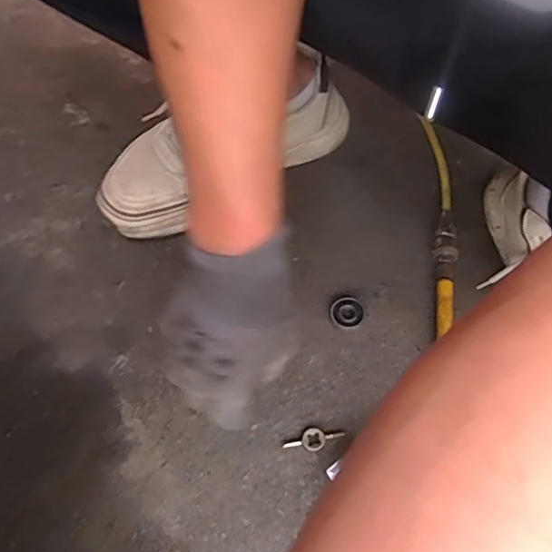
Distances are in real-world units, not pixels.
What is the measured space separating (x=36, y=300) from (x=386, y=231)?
1.088 ft

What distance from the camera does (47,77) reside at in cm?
67.4

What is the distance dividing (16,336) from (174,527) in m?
0.221

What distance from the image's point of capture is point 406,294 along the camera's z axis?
0.504 meters

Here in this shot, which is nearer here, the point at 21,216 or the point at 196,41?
the point at 196,41

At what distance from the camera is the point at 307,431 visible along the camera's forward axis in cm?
44.5

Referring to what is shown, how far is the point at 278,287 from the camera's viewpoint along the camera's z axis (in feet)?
1.105

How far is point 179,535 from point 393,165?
0.402 metres

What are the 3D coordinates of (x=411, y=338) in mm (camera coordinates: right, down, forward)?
(123, 57, 482)

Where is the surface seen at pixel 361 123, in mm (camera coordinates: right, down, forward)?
(92, -157, 579)

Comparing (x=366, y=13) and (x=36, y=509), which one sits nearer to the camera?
(x=366, y=13)

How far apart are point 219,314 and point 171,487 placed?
18.2 centimetres

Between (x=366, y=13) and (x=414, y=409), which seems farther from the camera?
(x=366, y=13)

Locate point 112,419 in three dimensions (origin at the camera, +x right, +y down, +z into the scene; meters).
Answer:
(-0.133, 0.121, 0.469)

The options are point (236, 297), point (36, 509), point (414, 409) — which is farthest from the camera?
point (36, 509)

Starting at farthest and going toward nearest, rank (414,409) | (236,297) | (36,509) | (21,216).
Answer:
(21,216) → (36,509) → (236,297) → (414,409)

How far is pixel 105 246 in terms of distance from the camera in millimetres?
549

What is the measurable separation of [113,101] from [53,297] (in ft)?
0.791

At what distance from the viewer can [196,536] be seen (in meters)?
0.418

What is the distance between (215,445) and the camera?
451mm

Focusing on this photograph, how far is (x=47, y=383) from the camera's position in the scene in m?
0.489

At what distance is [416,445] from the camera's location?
0.142 m

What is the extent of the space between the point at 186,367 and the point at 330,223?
0.250m
